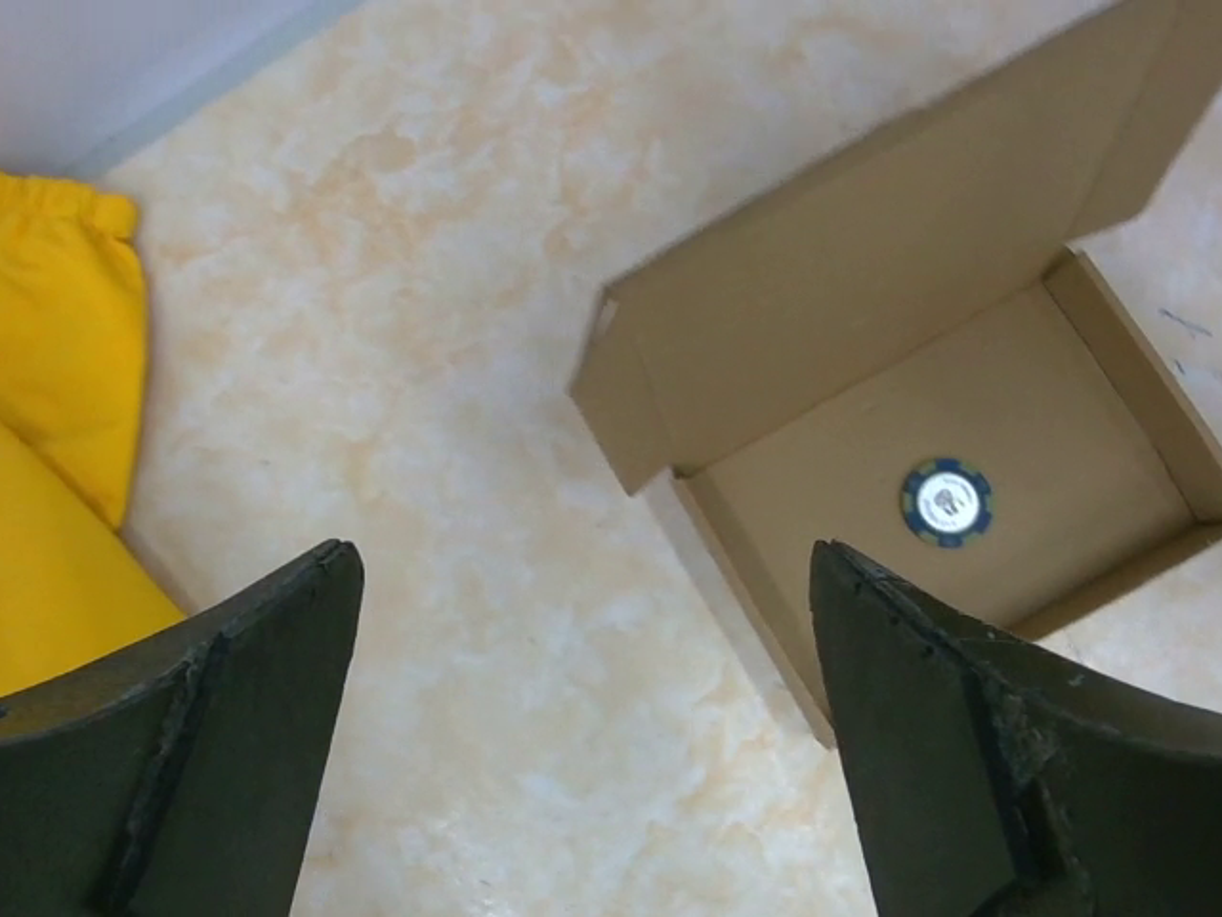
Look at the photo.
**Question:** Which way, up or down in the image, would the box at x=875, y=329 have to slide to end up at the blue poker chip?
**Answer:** down

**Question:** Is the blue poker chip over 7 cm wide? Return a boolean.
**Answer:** false

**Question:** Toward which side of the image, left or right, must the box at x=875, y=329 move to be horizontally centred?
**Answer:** left

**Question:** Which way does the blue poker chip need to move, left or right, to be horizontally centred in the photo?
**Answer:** left

